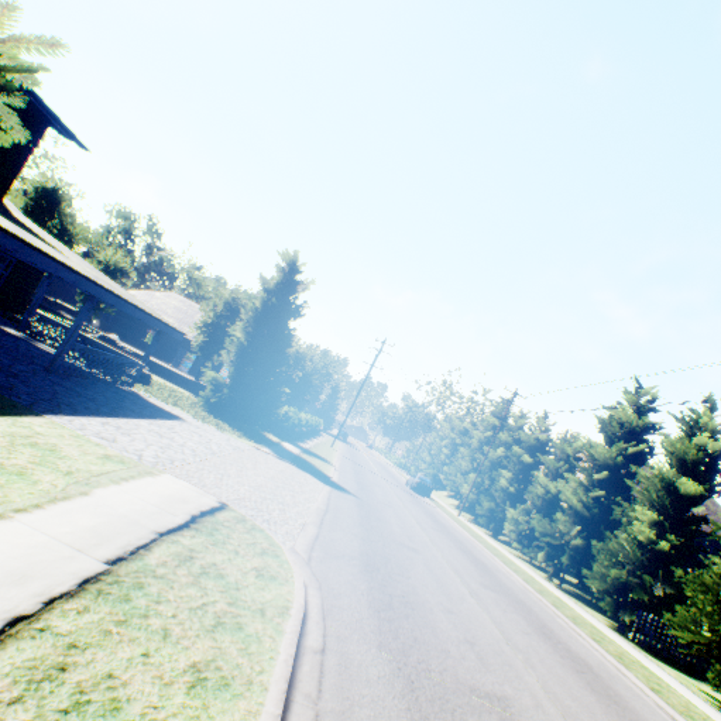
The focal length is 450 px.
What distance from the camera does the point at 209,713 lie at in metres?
3.26

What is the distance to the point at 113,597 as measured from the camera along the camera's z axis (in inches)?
162

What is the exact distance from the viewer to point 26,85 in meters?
3.55

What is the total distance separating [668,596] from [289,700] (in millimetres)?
20681

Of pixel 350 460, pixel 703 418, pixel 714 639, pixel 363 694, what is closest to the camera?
pixel 363 694

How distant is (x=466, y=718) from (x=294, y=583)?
9.14 feet

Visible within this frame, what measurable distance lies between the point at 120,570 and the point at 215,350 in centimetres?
2780

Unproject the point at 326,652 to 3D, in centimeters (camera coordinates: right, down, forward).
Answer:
(-40, 349, 518)

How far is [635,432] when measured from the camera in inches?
936

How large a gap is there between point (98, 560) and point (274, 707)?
7.77ft

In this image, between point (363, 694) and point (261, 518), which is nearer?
point (363, 694)

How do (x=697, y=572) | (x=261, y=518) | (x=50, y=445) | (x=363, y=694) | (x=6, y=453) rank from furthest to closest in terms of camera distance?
(x=697, y=572) → (x=261, y=518) → (x=50, y=445) → (x=6, y=453) → (x=363, y=694)

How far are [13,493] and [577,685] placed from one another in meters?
10.1

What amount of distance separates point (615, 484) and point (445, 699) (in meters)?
22.3

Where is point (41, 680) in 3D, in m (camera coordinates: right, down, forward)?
(-2.08, 2.10, 2.89)

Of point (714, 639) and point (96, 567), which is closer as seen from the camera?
point (96, 567)

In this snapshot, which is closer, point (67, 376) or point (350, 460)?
point (67, 376)

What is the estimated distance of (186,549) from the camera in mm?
5865

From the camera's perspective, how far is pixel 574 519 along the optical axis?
24230mm

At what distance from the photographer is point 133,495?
6.83m

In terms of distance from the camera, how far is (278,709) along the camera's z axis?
3.65m

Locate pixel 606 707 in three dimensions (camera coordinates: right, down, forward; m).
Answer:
(4.56, 6.46, 7.89)

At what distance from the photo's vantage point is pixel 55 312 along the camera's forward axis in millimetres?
30336
